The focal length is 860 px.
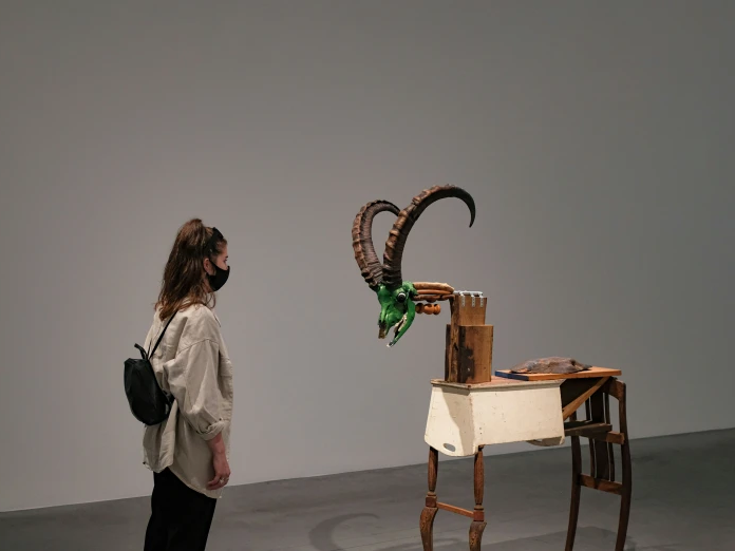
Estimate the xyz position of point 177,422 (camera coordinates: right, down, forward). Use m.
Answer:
(-0.77, 0.59, 3.46)

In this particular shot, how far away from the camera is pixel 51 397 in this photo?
574 cm

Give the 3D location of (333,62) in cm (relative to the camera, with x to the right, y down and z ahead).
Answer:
(-27, -170, 687)

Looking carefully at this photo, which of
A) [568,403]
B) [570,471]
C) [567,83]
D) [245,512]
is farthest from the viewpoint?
[567,83]

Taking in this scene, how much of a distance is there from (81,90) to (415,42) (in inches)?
111

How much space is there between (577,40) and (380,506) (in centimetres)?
485

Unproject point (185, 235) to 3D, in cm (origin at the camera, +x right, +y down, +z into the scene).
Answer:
(-76, -17, 358)

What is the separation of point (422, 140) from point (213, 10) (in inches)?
79.6

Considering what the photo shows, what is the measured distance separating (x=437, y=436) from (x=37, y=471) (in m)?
3.13

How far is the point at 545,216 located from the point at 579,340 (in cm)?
122

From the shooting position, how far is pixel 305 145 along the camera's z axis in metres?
6.72

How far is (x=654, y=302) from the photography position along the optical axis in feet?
28.3

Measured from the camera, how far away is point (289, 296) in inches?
260

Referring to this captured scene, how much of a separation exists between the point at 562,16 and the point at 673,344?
345cm

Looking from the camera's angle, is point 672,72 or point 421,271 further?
point 672,72

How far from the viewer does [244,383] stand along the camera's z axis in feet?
21.0

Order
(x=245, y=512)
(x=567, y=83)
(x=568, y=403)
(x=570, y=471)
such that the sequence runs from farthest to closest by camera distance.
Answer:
(x=567, y=83) → (x=570, y=471) → (x=245, y=512) → (x=568, y=403)

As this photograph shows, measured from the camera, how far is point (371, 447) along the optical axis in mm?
7001

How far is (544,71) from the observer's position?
7930 mm

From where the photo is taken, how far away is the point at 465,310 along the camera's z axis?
3874mm

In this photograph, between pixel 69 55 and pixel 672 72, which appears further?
pixel 672 72

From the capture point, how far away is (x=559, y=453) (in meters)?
7.69

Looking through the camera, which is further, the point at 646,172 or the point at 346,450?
the point at 646,172
